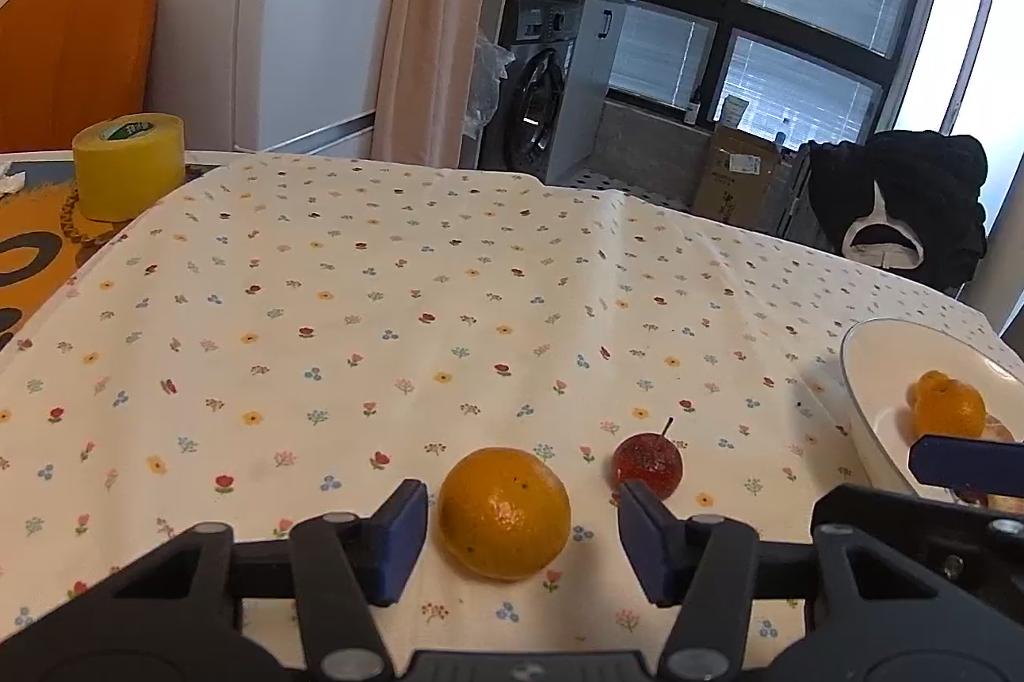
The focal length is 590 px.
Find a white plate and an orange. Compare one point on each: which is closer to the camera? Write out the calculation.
White plate: pixel (881, 354), depth ~ 28.2 cm
Orange: pixel (502, 511), depth ~ 16.1 cm
Comparison: 16.1 < 28.2
Answer: orange
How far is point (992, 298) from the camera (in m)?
1.02
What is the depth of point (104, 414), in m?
0.17
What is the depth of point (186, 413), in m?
0.19
